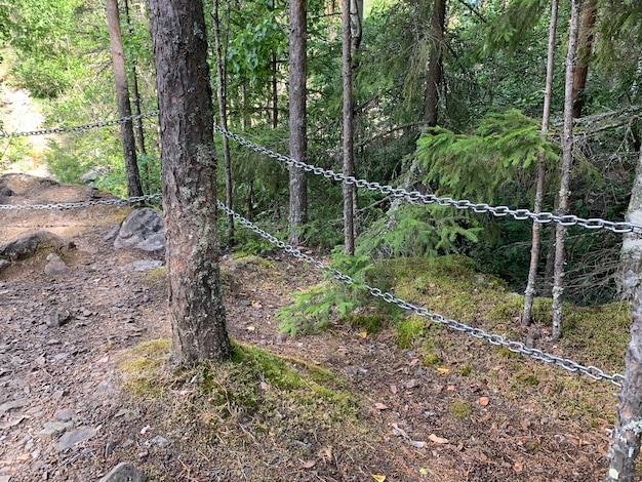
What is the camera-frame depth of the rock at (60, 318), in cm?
438.3
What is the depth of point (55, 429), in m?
2.594
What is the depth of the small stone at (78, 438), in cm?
249.6
